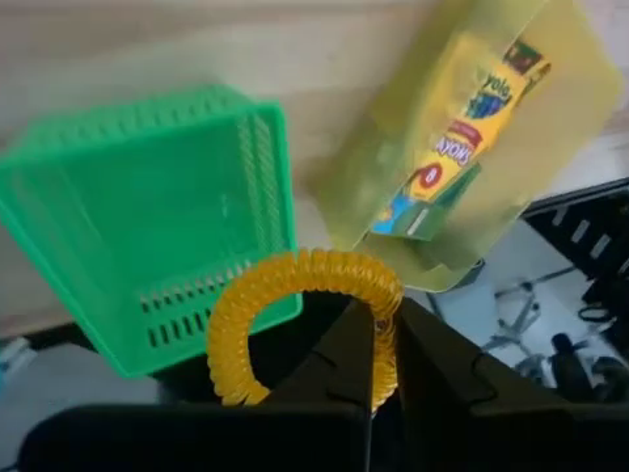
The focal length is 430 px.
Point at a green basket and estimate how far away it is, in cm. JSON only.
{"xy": [147, 236], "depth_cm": 25.9}
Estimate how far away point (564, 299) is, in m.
3.33
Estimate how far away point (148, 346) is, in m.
0.25
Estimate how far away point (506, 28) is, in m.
0.21
